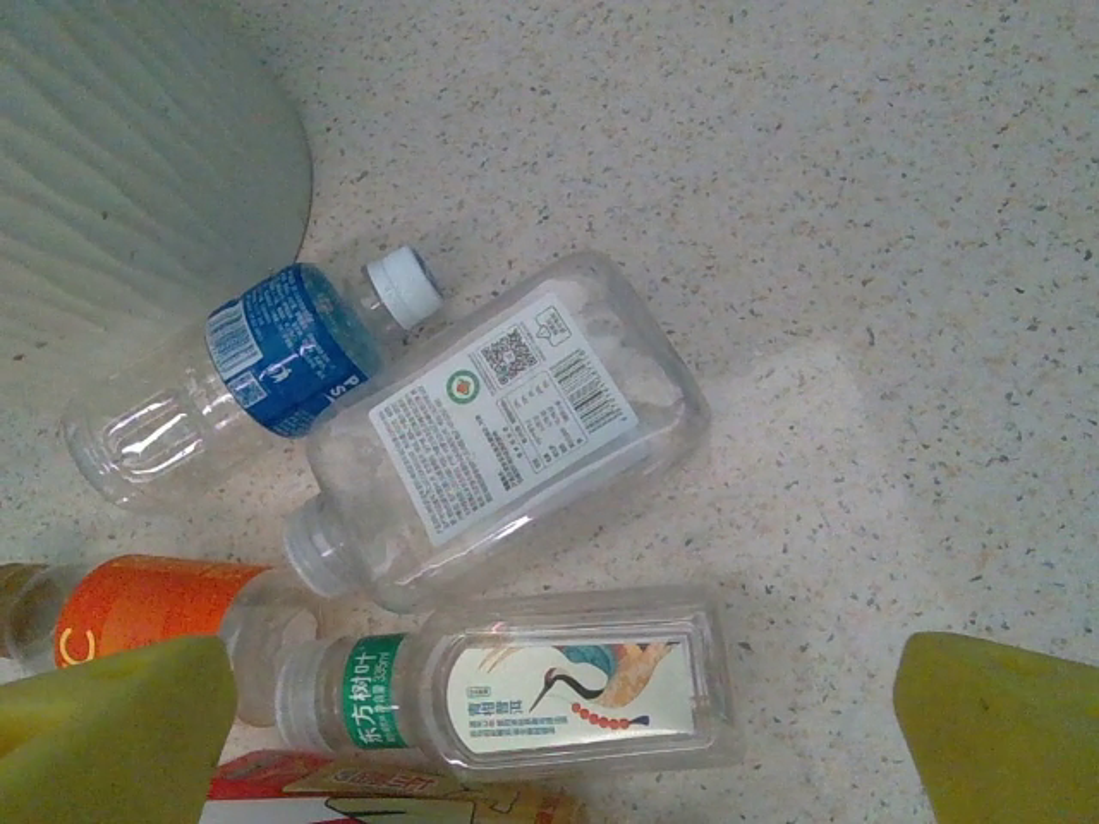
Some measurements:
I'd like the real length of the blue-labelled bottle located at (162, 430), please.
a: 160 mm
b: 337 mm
a

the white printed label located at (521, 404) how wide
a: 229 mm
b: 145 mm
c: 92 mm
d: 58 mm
d

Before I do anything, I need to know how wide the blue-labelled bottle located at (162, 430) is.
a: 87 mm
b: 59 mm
b

